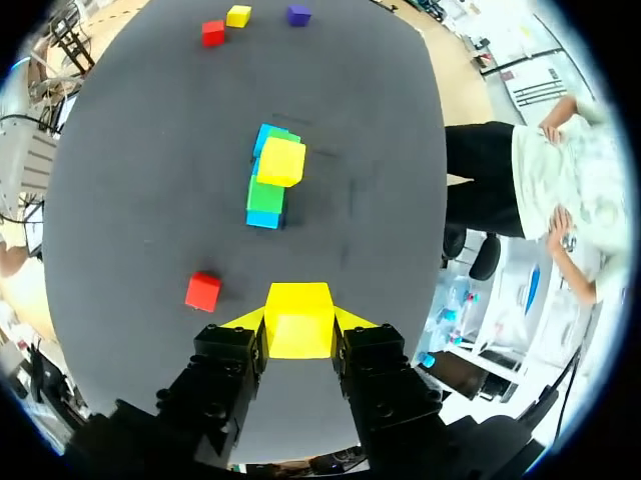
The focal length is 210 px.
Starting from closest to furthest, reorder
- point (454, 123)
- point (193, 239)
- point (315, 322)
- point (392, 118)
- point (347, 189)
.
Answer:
point (315, 322)
point (193, 239)
point (347, 189)
point (392, 118)
point (454, 123)

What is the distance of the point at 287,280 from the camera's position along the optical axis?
24.7 cm

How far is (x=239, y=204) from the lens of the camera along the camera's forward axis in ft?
0.735

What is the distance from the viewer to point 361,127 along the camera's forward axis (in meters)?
0.269

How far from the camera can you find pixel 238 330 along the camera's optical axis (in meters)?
0.072

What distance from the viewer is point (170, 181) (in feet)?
0.643

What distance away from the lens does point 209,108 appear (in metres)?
0.203

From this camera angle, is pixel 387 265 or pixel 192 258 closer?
pixel 192 258

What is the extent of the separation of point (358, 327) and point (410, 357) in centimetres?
38.9

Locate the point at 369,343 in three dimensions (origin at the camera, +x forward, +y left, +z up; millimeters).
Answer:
(65, -22, -39)

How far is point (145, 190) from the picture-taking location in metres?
0.186

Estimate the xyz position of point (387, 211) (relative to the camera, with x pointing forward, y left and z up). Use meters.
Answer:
(0.289, -0.116, 0.031)

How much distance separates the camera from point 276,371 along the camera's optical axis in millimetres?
248

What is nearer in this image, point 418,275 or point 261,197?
point 261,197

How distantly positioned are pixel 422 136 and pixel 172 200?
39.8cm

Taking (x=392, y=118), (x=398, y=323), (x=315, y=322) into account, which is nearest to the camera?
(x=315, y=322)

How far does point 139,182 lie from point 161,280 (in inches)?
4.58

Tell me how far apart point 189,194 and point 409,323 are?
0.393 m

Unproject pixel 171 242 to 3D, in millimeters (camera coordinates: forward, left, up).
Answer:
(201, 149, -11)

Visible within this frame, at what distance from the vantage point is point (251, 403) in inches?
9.36

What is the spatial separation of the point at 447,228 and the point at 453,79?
2.106 meters

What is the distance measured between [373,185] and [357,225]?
6.2 cm

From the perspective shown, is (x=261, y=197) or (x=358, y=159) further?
(x=358, y=159)
